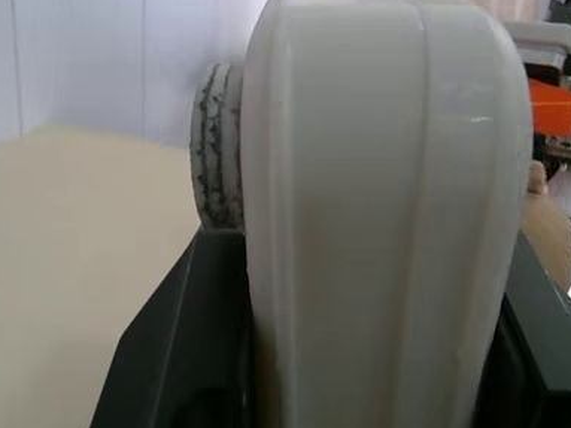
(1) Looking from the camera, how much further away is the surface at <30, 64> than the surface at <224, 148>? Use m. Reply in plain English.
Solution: Estimated 0.781 m.
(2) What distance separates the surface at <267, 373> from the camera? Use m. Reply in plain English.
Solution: 0.065 m, roughly.
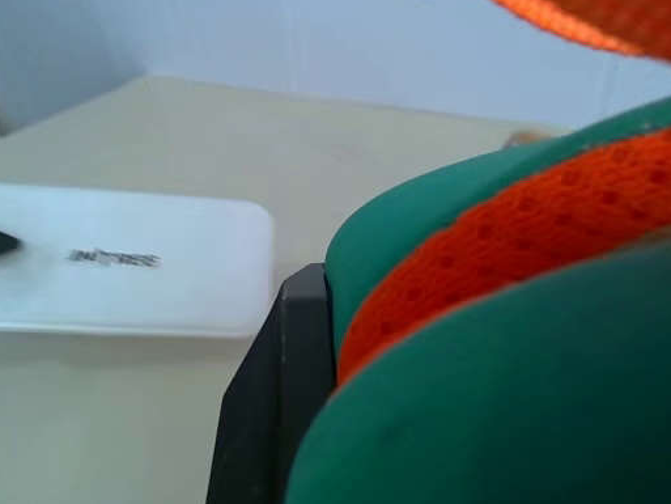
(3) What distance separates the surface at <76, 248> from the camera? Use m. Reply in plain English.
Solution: 0.282 m, roughly.
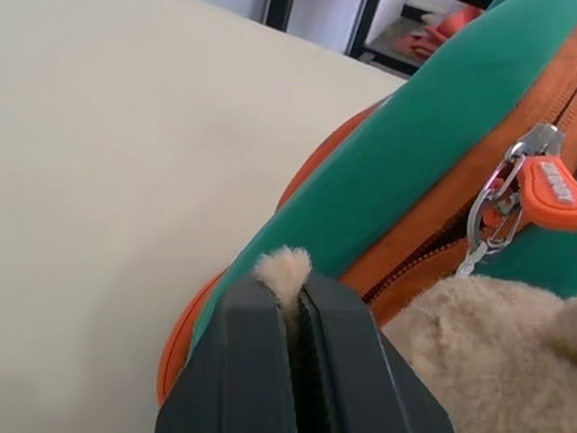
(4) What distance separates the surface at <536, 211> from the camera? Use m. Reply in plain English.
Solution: 0.123 m, roughly.
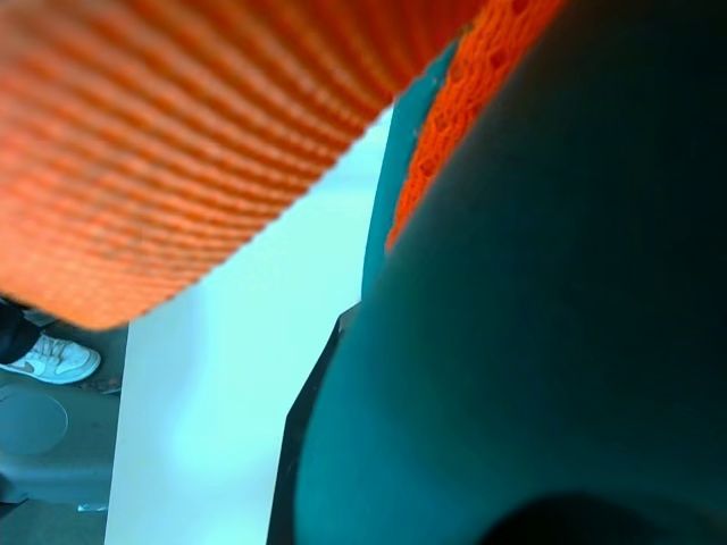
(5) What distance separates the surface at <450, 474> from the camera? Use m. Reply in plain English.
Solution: 0.061 m, roughly.
